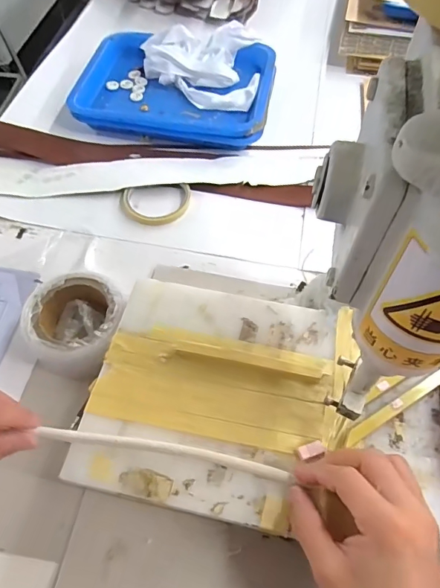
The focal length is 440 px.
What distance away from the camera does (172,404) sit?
0.384 meters

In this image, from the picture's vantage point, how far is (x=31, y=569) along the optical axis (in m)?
0.363

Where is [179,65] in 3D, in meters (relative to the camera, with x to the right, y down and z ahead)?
(-0.061, -0.341, 0.657)

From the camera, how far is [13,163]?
1.955 ft

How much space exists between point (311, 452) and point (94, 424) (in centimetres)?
18.0

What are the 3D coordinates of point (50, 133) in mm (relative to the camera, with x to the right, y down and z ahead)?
(-248, -235, 645)

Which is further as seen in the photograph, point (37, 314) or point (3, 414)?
point (37, 314)

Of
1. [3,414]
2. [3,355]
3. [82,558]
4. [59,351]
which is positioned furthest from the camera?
[3,355]

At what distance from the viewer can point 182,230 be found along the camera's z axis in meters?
0.560

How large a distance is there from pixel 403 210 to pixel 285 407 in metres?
0.237

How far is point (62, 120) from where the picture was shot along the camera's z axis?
65.1 cm

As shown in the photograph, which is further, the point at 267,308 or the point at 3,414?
the point at 267,308

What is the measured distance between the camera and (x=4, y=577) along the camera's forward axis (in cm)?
35.9

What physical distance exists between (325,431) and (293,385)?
46mm

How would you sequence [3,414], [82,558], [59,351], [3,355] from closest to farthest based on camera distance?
1. [3,414]
2. [82,558]
3. [59,351]
4. [3,355]

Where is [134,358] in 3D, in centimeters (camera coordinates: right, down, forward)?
(-7.7, 5.8, 39.9)

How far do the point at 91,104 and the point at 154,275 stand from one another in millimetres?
303

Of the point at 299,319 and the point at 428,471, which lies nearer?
the point at 428,471

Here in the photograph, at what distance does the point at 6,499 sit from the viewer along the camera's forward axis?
15.30 inches

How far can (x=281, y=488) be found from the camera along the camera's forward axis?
0.343 metres

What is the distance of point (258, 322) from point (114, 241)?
224 mm

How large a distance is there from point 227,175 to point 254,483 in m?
0.397

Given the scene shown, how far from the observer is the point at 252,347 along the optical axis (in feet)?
1.337
